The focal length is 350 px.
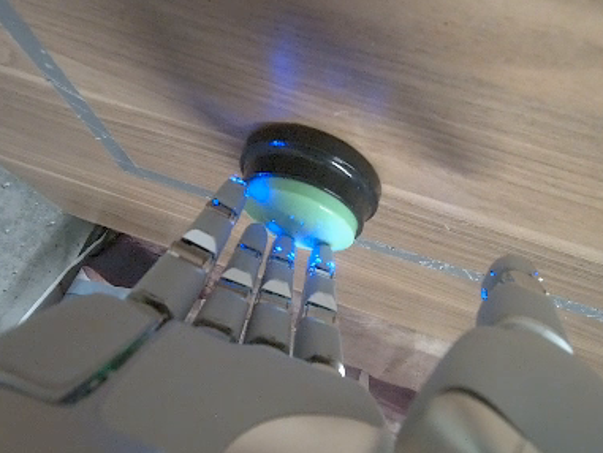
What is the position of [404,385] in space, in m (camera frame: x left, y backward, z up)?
(-0.140, -0.462, -0.201)

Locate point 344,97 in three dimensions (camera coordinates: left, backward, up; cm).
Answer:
(-1.8, -15.6, 5.0)

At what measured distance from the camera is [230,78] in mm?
168

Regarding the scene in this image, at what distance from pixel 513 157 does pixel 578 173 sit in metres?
0.03

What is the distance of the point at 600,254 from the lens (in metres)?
0.20

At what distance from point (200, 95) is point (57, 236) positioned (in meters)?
0.51

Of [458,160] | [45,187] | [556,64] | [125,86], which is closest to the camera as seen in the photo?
[556,64]

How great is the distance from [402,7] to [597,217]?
137 mm

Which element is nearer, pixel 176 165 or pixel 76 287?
pixel 176 165

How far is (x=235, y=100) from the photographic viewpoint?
18.1 cm

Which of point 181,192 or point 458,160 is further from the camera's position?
point 181,192

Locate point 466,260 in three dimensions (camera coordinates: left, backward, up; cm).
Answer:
(-11.9, -25.4, -2.4)

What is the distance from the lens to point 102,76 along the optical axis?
199mm

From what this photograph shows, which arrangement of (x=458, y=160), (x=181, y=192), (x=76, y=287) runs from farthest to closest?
(x=76, y=287), (x=181, y=192), (x=458, y=160)

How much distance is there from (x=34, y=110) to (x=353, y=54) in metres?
0.25

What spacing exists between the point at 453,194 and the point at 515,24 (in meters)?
0.09

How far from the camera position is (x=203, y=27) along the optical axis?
148 mm

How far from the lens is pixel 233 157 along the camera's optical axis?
0.758ft

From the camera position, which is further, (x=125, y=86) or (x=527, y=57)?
(x=125, y=86)

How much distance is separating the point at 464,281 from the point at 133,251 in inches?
18.71

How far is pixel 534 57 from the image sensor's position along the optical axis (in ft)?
0.38

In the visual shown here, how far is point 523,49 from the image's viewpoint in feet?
0.38

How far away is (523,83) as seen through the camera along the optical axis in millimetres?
124
